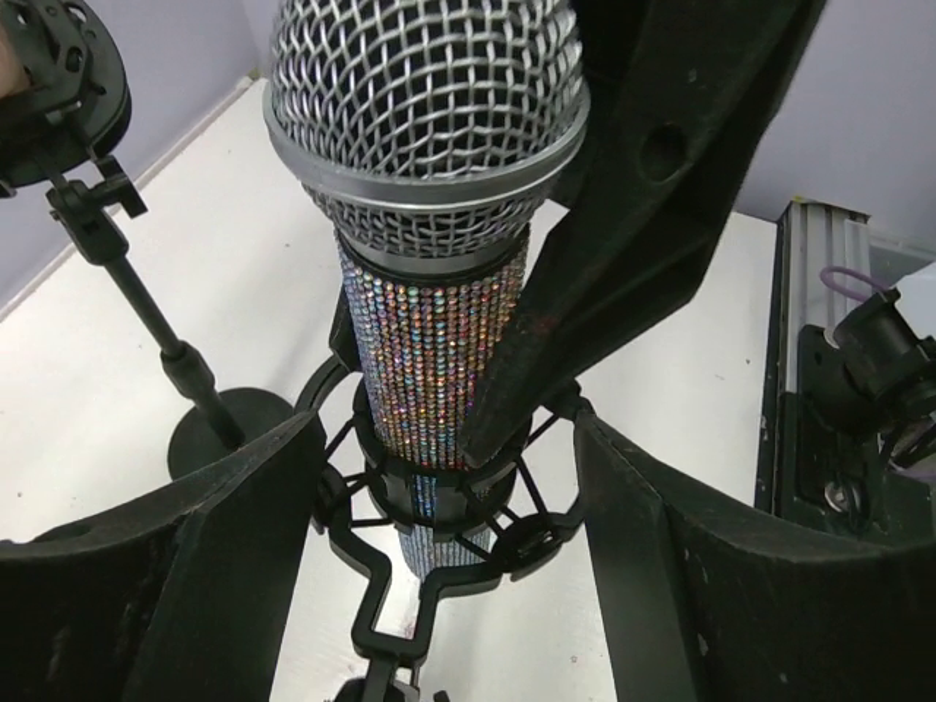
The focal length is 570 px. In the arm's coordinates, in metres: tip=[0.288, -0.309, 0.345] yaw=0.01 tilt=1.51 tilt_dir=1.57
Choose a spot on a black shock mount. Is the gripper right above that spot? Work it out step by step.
Black shock mount: pixel (439, 514)
Spot straight below the gripper: (447, 430)
Gap right in the image ≈ -0.002 m
Gap up in the image ≈ -0.010 m
Image right, in the arm's axes = (cos(yaw), sin(yaw)) = (cos(0.01), sin(0.01)) = (1.000, 0.010)
Image up, in the arm's axes = (-sin(yaw), cos(yaw)) = (-0.010, 1.000)
Move = gap right × image right + gap up × image up = -0.002 × (1.000, 0.010) + (-0.010) × (-0.010, 1.000) = (-0.002, -0.010) m
Target = tip + move = (0.288, -0.309) + (-0.002, -0.010) = (0.286, -0.319) m
Distance to move = √((-0.002)² + (-0.010)²) = 0.010 m
Lined up (within 0.02 m)? 0.010 < 0.02, so yes
